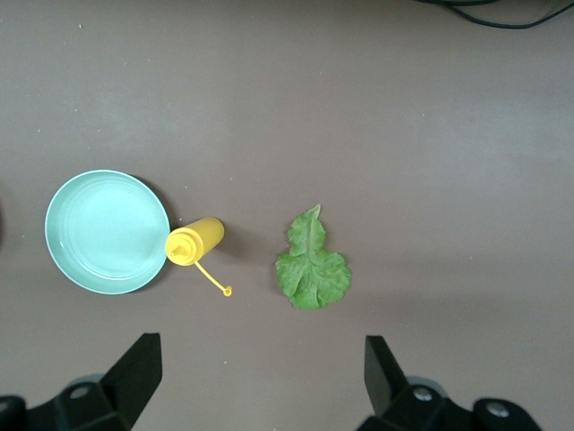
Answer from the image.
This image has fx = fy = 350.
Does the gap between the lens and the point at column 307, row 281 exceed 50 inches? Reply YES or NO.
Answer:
NO.
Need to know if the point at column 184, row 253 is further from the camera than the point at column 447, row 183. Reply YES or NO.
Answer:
NO.
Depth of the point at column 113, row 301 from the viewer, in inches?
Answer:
Looks like 22.9 inches.
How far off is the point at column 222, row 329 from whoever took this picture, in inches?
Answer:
It's roughly 23.1 inches from the lens.
